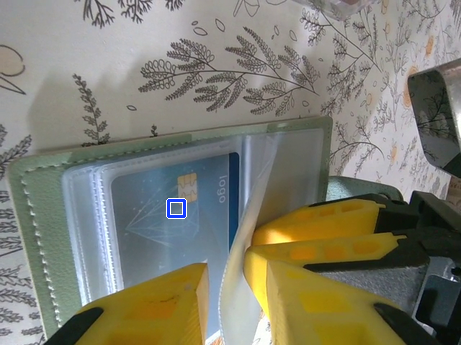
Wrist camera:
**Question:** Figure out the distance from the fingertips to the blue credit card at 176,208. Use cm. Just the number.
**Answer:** 3

